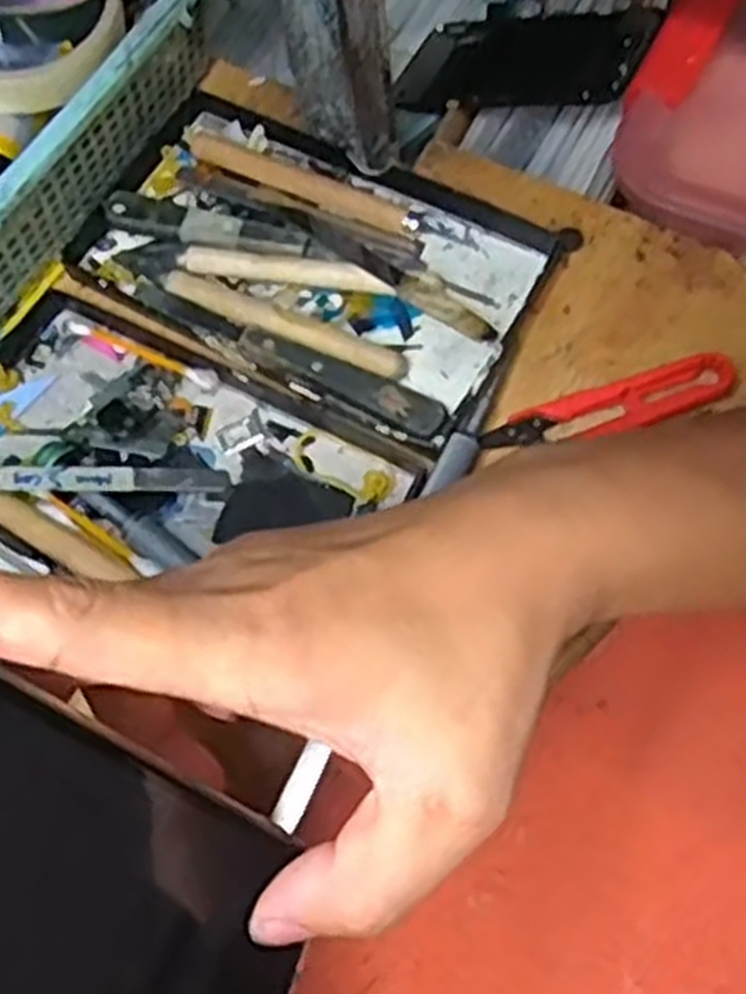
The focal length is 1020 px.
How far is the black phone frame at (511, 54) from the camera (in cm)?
55.3
